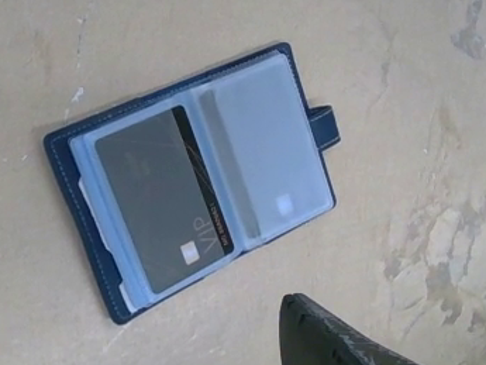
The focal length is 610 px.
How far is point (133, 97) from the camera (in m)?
0.31
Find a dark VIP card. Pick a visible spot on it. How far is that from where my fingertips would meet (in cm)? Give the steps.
Where the fingertips would meet: pixel (130, 308), depth ≈ 14.8 cm
Dark VIP card: pixel (151, 158), depth ≈ 30.9 cm
Forward = object depth − fingertip depth = 30.9 − 14.8 = 16.1 cm
Right of the fingertips ≈ 0.2 cm
Down from the fingertips ≈ -4.9 cm
Straight-line distance = √(forward² + right² + down²) = √(16.1² + 0.2² + (-4.9)²) = 16.8 cm
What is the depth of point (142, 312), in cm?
31.6
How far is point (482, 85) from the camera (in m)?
0.43
